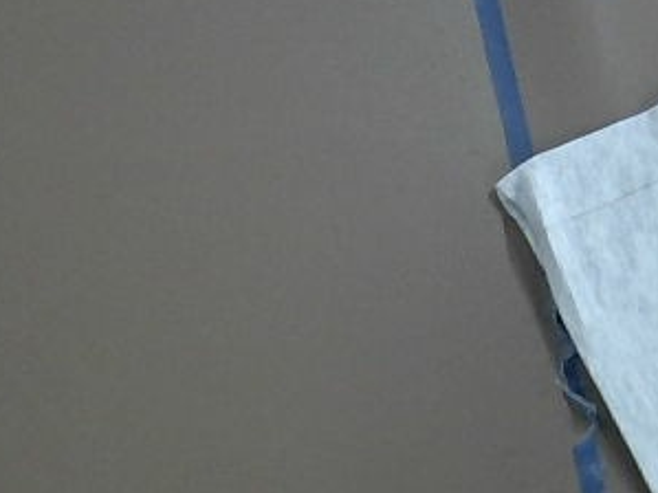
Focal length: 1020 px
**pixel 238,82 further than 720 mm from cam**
No.

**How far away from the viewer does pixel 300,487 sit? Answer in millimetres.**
337

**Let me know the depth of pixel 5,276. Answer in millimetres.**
337

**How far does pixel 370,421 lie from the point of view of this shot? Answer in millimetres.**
350

